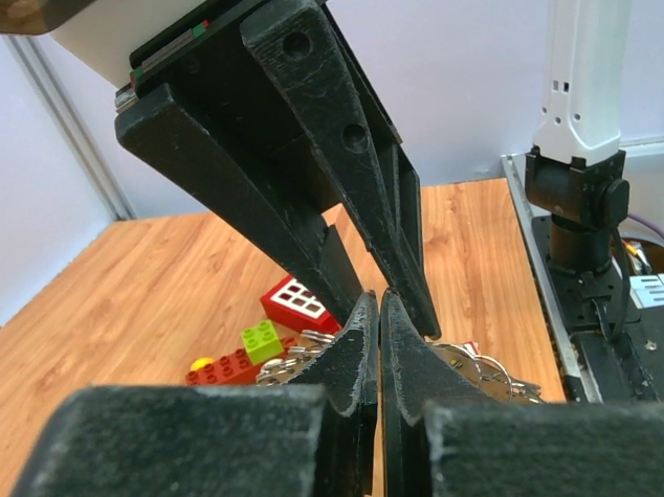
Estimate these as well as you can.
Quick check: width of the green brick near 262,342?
From the image, the width of the green brick near 262,342 is estimated at 3.3 centimeters.

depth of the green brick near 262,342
Judging by eye, the green brick near 262,342 is 43.7 centimeters from the camera.

